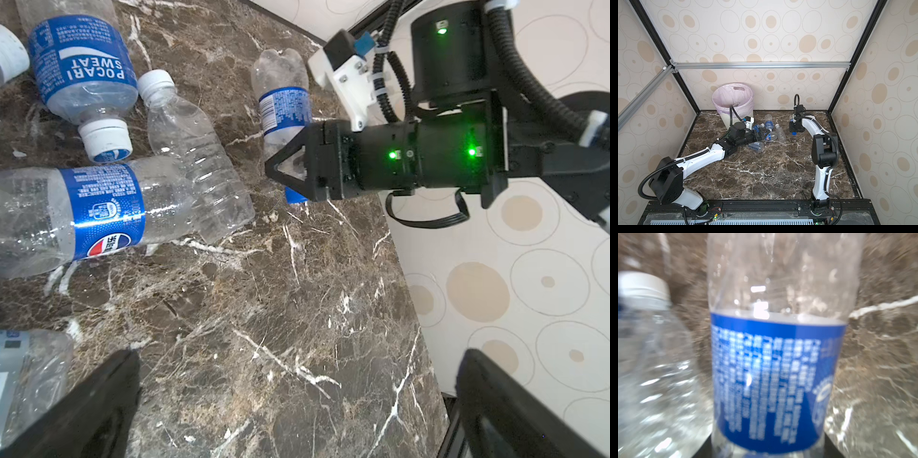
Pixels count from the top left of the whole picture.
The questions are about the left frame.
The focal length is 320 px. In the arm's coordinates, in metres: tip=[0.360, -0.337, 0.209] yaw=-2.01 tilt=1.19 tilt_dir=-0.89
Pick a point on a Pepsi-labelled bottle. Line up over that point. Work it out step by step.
Pepsi-labelled bottle: at (67, 213)
Going straight down, the gripper lands at: (74, 380)
Offset right in the picture ≈ -0.044 m
Offset up in the picture ≈ 0.079 m
Picture right, in the arm's axes = (cos(yaw), sin(yaw)) = (cos(-2.01), sin(-2.01)) = (-0.425, -0.905)
Picture up, in the arm's axes = (-sin(yaw), cos(yaw)) = (0.905, -0.425)
Move = offset right · picture right + offset up · picture up = -0.044 · (-0.425, -0.905) + 0.079 · (0.905, -0.425) = (0.090, 0.006) m
Target = tip + move = (0.360, -0.337) + (0.090, 0.006) = (0.450, -0.331) m
Distance to move = √(0.090² + 0.006²) = 0.090 m
Already lined up (within 0.02 m)? 0.090 ≥ 0.02, so no
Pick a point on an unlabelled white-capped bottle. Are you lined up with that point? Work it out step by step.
Unlabelled white-capped bottle: at (194, 154)
Going straight down, the gripper lands at: (74, 380)
Offset right in the picture ≈ 0.031 m
Offset up in the picture ≈ 0.160 m
Picture right, in the arm's axes = (cos(yaw), sin(yaw)) = (cos(-2.01), sin(-2.01)) = (-0.425, -0.905)
Picture up, in the arm's axes = (-sin(yaw), cos(yaw)) = (0.905, -0.425)
Move = offset right · picture right + offset up · picture up = 0.031 · (-0.425, -0.905) + 0.160 · (0.905, -0.425) = (0.132, -0.096) m
Target = tip + move = (0.360, -0.337) + (0.132, -0.096) = (0.492, -0.433) m
Distance to move = √(0.132² + (-0.096)²) = 0.163 m
Lined up (within 0.02 m)? 0.163 ≥ 0.02, so no
